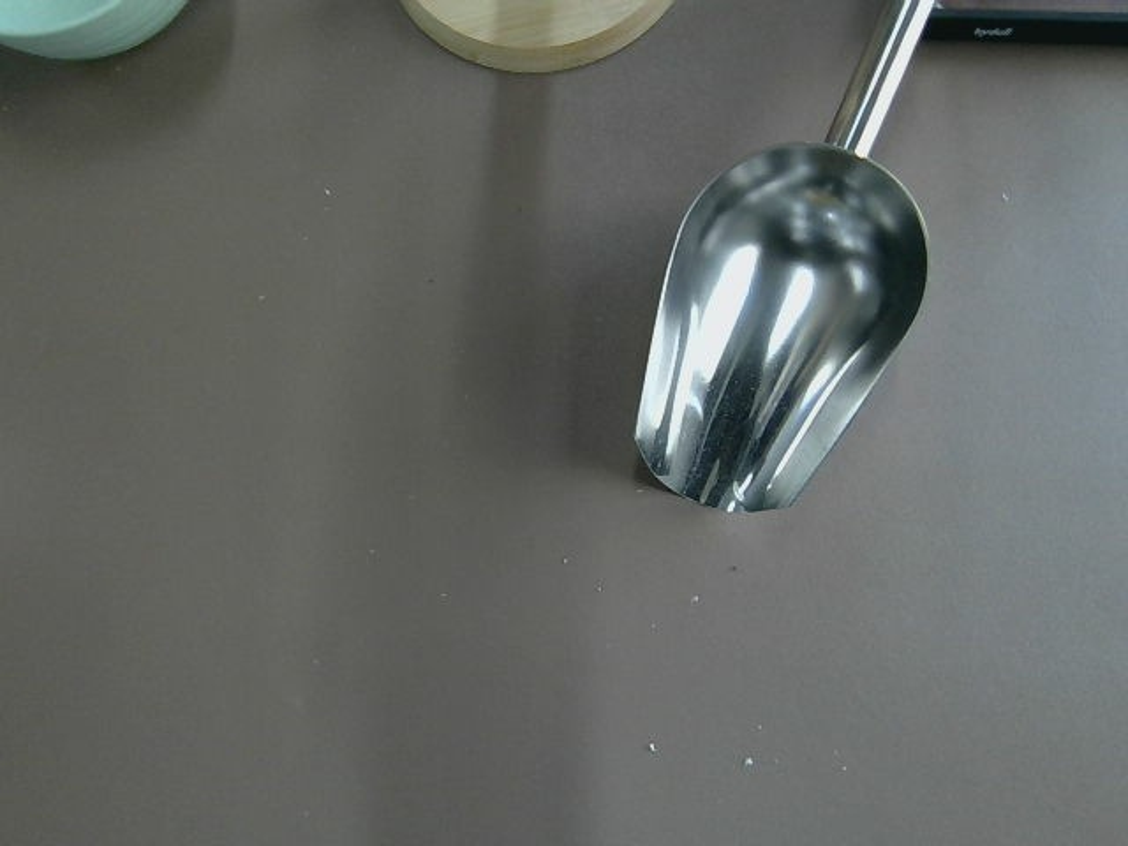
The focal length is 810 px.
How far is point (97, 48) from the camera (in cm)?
35.6
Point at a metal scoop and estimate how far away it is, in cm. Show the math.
Position in the image: (785, 344)
Edge pixels: (705, 187), (915, 314)
Size in pixels = sqrt((915 - 705)^2 + (314 - 187)^2) = 245 px
True size ≈ 9.4 cm
Depth = focal length * true size / size in pixels = 810 * 9.4 / 245 = 31.1 cm
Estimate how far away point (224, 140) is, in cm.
38.3
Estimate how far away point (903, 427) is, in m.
0.346
